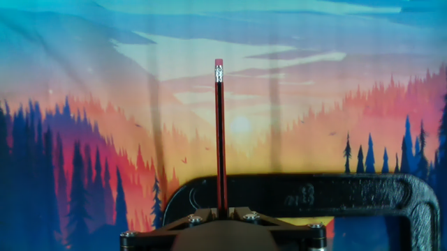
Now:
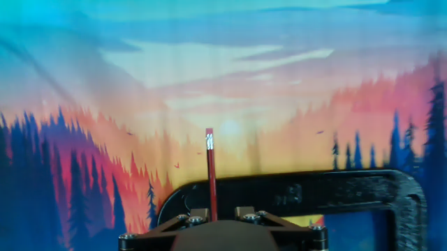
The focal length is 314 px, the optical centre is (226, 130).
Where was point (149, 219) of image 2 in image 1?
[154, 215]
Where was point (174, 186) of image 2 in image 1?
[180, 181]
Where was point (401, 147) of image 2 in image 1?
[414, 152]
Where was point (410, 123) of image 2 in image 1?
[421, 129]
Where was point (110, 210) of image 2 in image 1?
[112, 205]
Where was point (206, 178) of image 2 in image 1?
[214, 174]
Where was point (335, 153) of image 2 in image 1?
[347, 156]
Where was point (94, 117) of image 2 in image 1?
[103, 107]
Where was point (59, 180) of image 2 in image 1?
[60, 172]
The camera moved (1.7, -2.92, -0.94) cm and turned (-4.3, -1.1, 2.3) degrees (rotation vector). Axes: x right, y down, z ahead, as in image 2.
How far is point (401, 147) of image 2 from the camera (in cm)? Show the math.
Match in image 1: (414, 152)
Lens distortion: small
Without the rotation = (414, 152) rotated by (4.3, 1.1, -2.3) degrees = (422, 121)
Parallax in y = 121 − 147 = -26 px
Pixels from centre = 121 − 130 = -9 px
Depth = (focal length × move down − pixels from centre × move ahead) / parallax = (314 × (-2.92) − (-9) × (-0.94)) / (-26) = (-916.88 − 8.46) / (-26) = -925.34 / (-26) = 35.6 cm
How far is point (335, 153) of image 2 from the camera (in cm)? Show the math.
Match in image 1: (347, 156)
Lens distortion: small
Without the rotation = (347, 156) rotated by (4.3, 1.1, -2.3) degrees = (354, 127)
Parallax in y = 127 − 153 = -26 px
Pixels from centre = 127 − 130 = -3 px
Depth = (focal length × move down − pixels from centre × move ahead) / parallax = (314 × (-2.92) − (-3) × (-0.94)) / (-26) = (-916.88 − 2.82) / (-26) = -919.7 / (-26) = 35.4 cm
